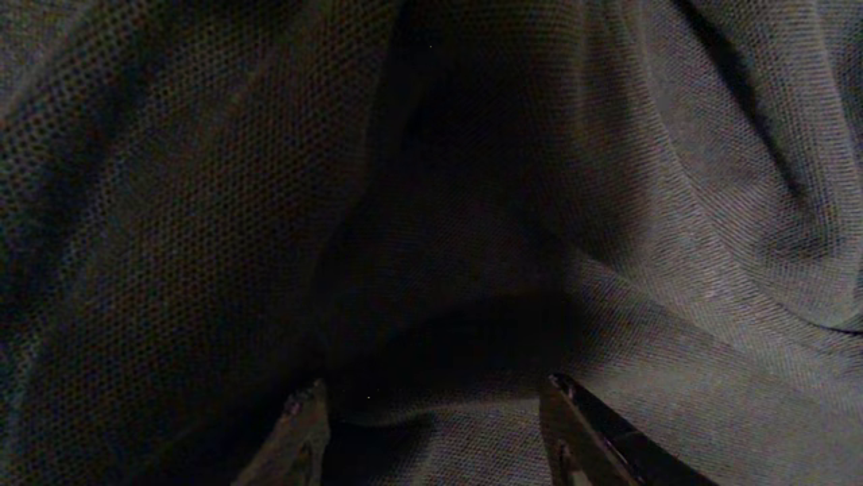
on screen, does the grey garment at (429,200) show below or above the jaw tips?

above

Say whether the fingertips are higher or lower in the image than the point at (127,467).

higher

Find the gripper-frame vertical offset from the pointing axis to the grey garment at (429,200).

39 mm up

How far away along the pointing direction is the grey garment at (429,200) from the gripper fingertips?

~19 mm

